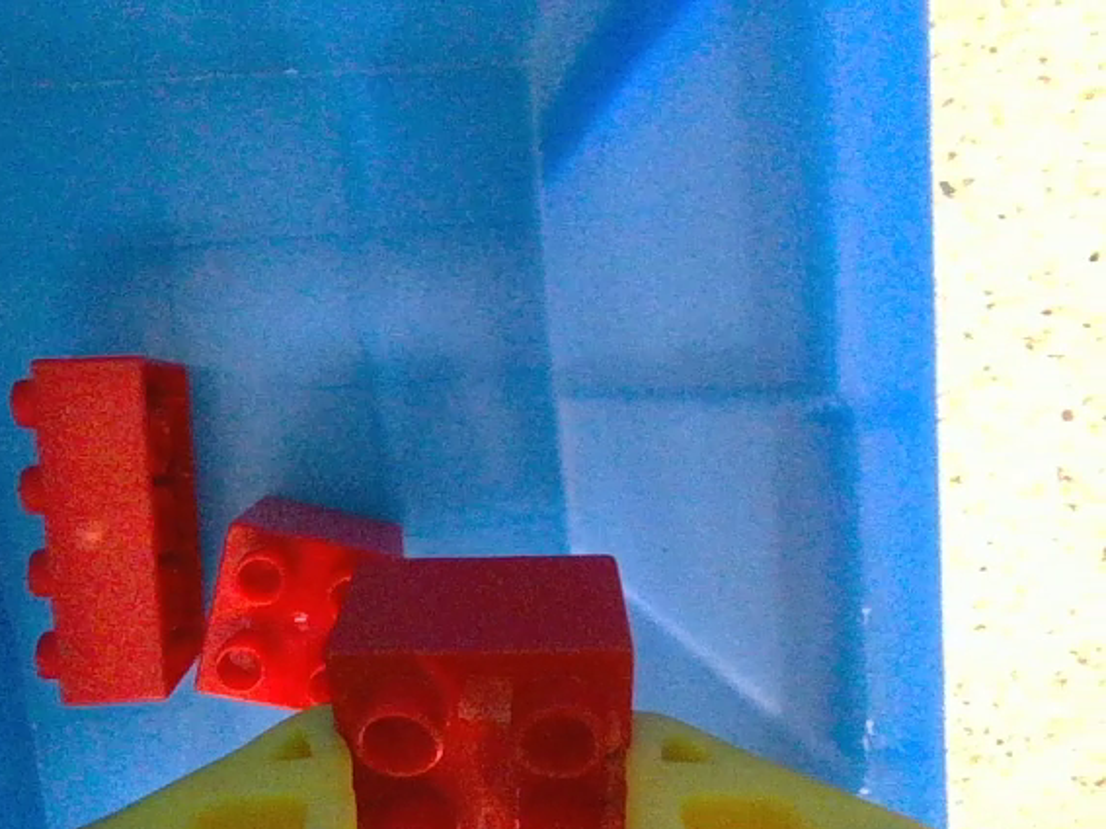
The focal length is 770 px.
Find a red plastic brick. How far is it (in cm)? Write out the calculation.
Location: (484, 666)
Opposite edges: (348, 746), (629, 746)
Span in pixels = 629 − 348 = 281 px
Actual span ≈ 2.9 cm
Distance = focal length × actual span ÷ span in pixels = 770 × 2.9 ÷ 281 = 7.9 cm
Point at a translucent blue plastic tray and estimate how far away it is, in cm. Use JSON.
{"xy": [736, 293], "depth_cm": 9.6}
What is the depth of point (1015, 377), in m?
0.190
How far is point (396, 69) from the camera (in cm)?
16.3
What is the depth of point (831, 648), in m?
0.083
